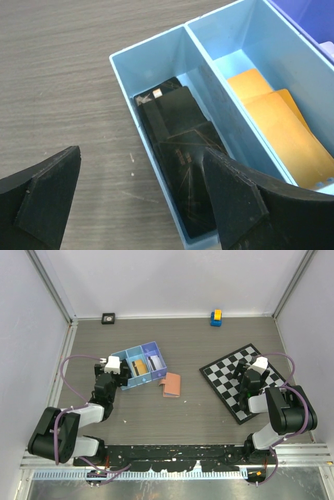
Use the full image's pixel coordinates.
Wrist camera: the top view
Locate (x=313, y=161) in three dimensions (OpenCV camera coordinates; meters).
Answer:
(0.120, 0.030, 0.196)

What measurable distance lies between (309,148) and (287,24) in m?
0.104

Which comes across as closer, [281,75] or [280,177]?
[280,177]

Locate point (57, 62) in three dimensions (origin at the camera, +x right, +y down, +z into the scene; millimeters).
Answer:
(-151, -87, 299)

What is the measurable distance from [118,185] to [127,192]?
12 millimetres

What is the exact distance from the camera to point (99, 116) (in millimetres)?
256

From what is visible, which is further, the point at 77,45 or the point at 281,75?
the point at 77,45

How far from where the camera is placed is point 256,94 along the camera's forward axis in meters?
0.224

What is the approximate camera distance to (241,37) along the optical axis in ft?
0.820

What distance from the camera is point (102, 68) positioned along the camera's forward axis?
286mm

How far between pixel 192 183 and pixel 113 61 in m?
0.126

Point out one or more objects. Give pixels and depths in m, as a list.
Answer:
- tray (153, 44): 0.205 m

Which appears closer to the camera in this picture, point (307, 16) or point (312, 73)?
point (312, 73)

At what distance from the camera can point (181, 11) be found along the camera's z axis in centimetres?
31.7

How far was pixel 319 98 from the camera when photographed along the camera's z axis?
19.3 centimetres

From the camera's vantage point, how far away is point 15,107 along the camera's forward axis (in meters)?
0.272

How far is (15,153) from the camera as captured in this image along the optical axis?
0.800 ft

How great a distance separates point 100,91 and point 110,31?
102 mm
